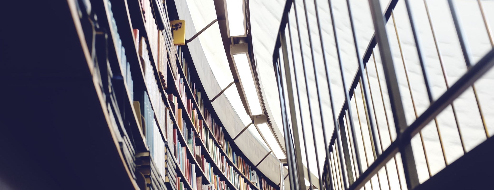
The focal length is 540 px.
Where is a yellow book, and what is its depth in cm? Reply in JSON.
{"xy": [138, 112], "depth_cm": 378.6}
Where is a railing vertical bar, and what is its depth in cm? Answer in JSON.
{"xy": [410, 91], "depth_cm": 311.6}
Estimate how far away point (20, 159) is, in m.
3.11
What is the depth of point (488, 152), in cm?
228.1
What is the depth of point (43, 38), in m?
2.60
